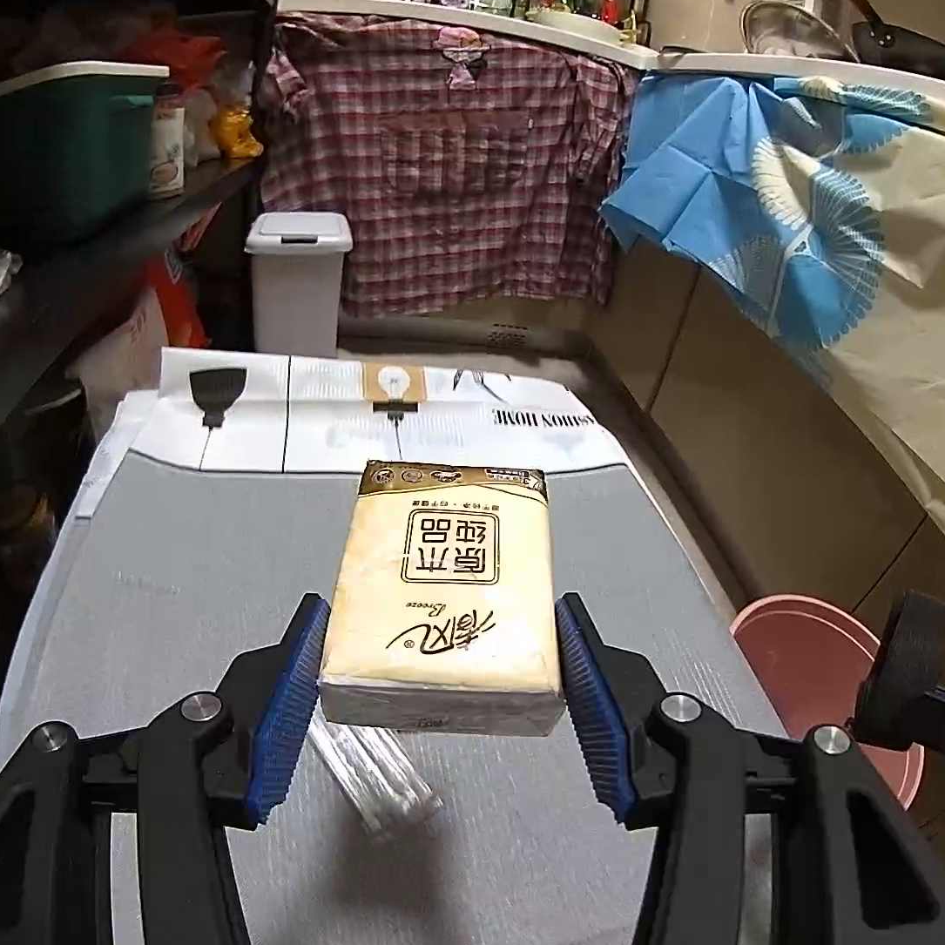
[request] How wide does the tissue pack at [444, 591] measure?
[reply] 5.1 centimeters or so.
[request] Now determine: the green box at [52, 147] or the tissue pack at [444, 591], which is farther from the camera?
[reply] The green box is the more distant one.
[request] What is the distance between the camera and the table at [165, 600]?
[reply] The camera is 28.8 centimeters from the table at [165, 600].
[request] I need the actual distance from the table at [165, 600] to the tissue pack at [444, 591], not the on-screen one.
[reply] Just about 24.6 centimeters.
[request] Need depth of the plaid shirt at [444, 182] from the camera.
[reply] The camera is 102.1 centimeters from the plaid shirt at [444, 182].
